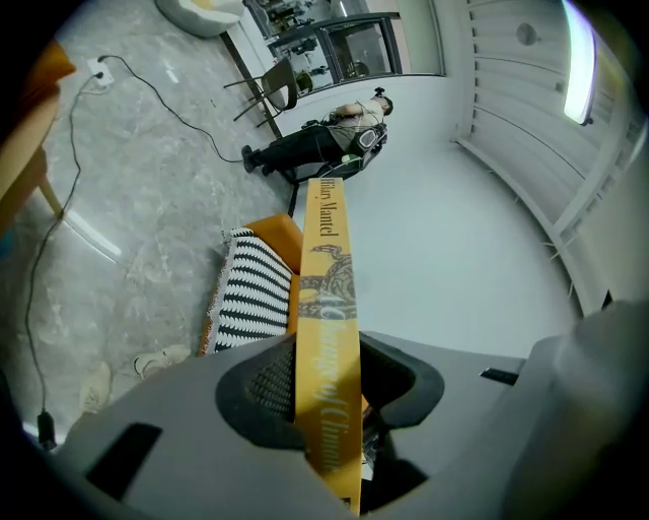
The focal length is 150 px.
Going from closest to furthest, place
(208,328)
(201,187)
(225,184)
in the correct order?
(208,328)
(201,187)
(225,184)

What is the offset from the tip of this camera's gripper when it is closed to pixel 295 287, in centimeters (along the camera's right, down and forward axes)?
(-17.7, 11.4, 75.0)

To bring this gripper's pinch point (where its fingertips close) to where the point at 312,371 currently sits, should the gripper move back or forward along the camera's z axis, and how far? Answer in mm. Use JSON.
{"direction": "back", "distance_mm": 29}

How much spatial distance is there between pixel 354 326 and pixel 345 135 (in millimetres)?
1290

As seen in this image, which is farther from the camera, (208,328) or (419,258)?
(419,258)

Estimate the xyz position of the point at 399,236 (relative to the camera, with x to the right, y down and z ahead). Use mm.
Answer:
(620, -191, 1205)

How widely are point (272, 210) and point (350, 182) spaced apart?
93.7 cm

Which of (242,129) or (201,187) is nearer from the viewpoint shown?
(201,187)

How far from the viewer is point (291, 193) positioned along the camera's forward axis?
1799mm

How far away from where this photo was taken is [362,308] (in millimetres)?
1084

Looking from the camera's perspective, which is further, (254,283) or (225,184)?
(225,184)

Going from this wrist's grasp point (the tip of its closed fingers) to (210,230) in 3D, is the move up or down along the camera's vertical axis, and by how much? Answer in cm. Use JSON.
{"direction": "up", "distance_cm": 21.7}

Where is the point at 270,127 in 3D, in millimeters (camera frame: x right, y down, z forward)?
(-659, -1582, 1450)

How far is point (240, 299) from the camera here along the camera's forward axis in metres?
0.510

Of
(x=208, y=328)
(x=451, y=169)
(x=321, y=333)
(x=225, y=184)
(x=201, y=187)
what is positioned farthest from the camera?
(x=451, y=169)

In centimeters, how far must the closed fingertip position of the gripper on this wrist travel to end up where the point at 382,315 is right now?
105.1

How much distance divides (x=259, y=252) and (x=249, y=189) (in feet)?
2.533

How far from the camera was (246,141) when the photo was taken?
1.080 m

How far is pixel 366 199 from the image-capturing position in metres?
1.462

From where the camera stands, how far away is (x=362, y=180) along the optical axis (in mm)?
1594

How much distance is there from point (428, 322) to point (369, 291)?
47.3cm

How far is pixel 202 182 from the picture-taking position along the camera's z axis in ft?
2.293

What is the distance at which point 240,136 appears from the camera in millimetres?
1006

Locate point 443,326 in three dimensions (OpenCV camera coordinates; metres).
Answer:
(0.804, 0.460, 0.837)

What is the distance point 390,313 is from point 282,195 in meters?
1.548

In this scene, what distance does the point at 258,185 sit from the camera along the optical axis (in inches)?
47.42

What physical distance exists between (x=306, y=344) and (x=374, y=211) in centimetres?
146.0
